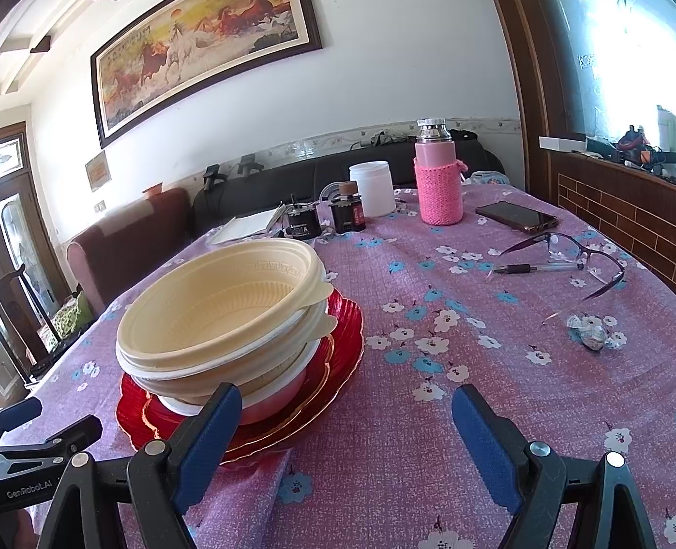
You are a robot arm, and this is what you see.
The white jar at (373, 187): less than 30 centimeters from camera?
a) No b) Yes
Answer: a) No
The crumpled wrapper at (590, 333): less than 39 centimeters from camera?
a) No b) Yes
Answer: b) Yes
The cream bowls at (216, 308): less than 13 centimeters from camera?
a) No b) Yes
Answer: a) No
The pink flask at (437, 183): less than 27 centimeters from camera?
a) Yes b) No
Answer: b) No
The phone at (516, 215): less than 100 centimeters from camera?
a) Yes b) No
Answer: a) Yes
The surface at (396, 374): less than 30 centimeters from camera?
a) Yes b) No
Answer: a) Yes
